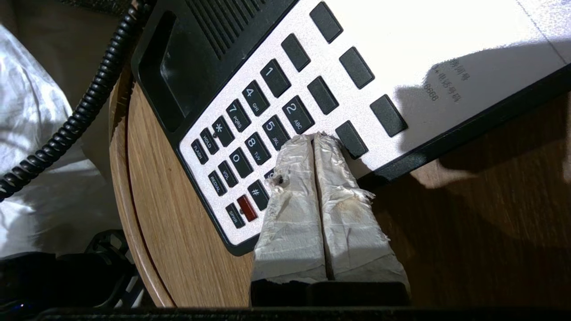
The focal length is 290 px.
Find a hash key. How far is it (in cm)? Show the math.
Location: (298, 116)
Opposite edges: (289, 101), (306, 129)
Size in the image = √((306 − 289)² + (129 − 101)²) = 33 px
True size ≈ 1.5 cm
Distance = focal length × true size ÷ size in the image = 290 × 1.5 ÷ 33 = 13.2 cm
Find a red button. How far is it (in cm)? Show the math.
Location: (244, 204)
Opposite edges: (240, 196), (253, 219)
Size in the image = √((253 − 240)² + (219 − 196)²) = 26 px
True size ≈ 1.5 cm
Distance = focal length × true size ÷ size in the image = 290 × 1.5 ÷ 26 = 16.7 cm
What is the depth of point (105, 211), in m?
0.54
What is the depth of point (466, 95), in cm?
9.0
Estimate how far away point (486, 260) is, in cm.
13.7
